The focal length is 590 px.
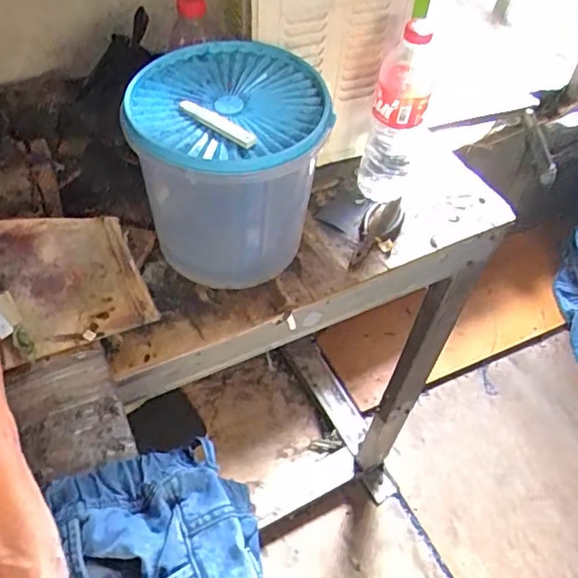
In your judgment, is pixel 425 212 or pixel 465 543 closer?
pixel 425 212

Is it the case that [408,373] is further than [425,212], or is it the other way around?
[408,373]

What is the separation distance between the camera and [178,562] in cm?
41.2

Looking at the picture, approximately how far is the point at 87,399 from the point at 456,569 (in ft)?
3.591

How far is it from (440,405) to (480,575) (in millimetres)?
395

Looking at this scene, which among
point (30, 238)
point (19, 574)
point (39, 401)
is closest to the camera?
point (19, 574)

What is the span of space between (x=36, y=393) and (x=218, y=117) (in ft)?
0.963

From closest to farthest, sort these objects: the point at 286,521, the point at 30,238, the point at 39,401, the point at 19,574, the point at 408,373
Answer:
1. the point at 19,574
2. the point at 39,401
3. the point at 30,238
4. the point at 408,373
5. the point at 286,521

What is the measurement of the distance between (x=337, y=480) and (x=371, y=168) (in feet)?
2.810

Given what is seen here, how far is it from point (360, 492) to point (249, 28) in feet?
3.536

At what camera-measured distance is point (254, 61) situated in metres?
0.577

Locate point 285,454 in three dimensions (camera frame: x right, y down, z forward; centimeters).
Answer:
(-0.9, 39.4, 139.6)

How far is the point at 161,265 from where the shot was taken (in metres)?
0.652

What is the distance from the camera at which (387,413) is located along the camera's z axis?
116.2cm

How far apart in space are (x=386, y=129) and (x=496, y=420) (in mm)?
1057

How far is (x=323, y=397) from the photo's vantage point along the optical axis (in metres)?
1.431

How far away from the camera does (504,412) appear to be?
1.539 meters

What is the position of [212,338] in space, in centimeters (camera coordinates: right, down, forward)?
(-8.0, 5.2, 62.2)

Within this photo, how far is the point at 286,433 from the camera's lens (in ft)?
4.614

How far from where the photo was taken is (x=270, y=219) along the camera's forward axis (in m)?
0.672

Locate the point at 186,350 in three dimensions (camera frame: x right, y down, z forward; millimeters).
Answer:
(-107, 65, 615)

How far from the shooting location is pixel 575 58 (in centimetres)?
179.8
